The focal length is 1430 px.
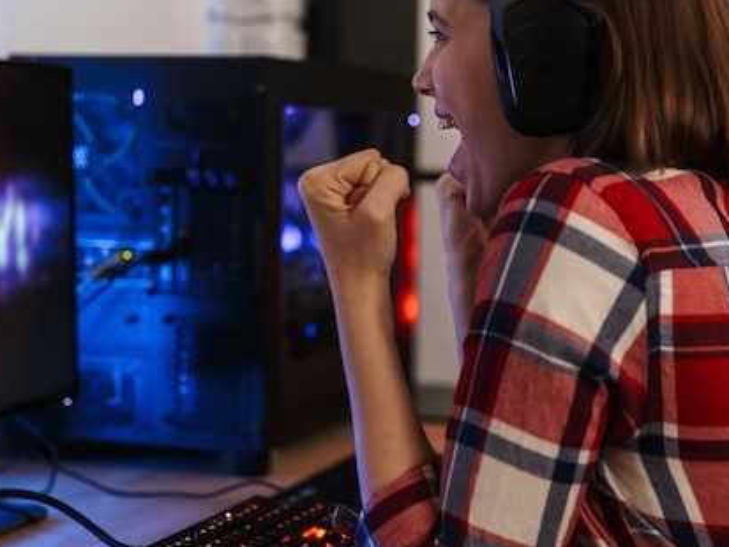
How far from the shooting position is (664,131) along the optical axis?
896 mm

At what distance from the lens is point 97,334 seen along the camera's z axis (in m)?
1.63

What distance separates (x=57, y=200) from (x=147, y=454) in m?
0.36

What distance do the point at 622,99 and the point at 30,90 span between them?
0.71 meters

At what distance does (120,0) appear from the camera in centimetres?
197

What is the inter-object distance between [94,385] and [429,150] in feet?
5.73

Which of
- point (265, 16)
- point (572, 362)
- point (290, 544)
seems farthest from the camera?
point (265, 16)

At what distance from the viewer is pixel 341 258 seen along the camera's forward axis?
3.16ft

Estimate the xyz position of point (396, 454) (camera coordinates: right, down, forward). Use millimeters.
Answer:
(20, 112, 892)

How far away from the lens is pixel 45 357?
4.76 ft

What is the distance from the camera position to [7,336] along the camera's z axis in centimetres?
139

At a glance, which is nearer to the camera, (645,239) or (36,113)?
(645,239)

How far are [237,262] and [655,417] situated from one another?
0.81 meters

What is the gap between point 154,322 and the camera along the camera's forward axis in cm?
160

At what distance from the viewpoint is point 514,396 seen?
80cm

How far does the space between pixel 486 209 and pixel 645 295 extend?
7.7 inches

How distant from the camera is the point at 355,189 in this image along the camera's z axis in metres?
1.01

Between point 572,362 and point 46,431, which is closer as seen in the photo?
point 572,362

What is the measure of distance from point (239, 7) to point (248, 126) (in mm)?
629

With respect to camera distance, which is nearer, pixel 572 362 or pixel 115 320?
pixel 572 362

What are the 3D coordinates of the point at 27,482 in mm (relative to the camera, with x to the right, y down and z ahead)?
(-355, 220, 1501)

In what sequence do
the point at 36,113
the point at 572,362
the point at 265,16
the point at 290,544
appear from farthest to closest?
the point at 265,16 → the point at 36,113 → the point at 290,544 → the point at 572,362

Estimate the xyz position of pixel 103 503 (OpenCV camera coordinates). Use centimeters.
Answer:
(-26, 23, 142)
